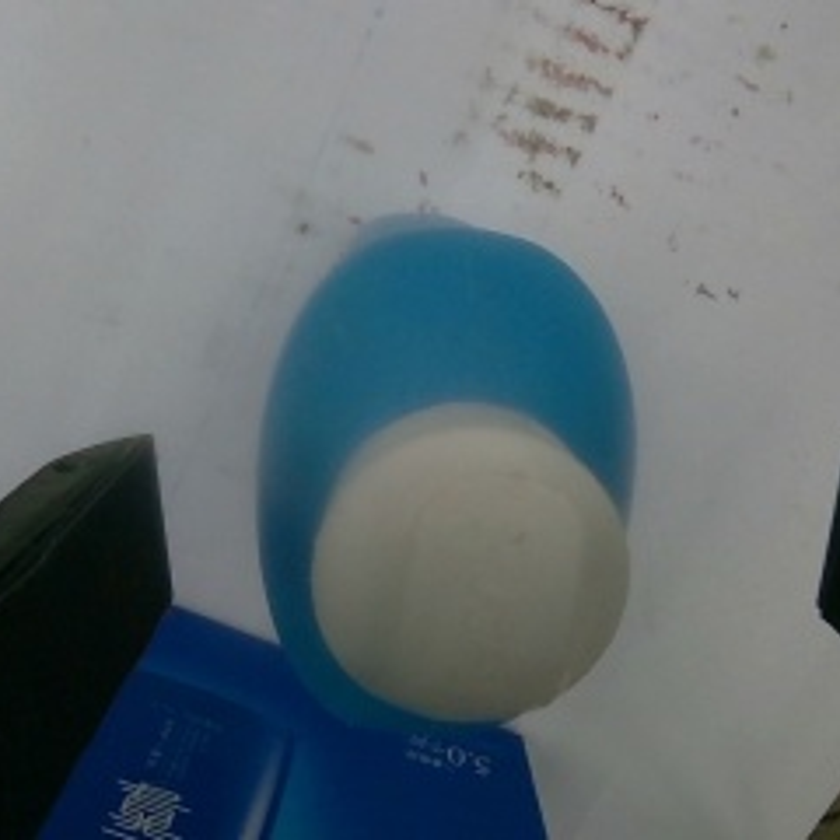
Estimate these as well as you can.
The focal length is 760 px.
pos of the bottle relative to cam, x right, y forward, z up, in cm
(0.3, 7.4, -0.5)
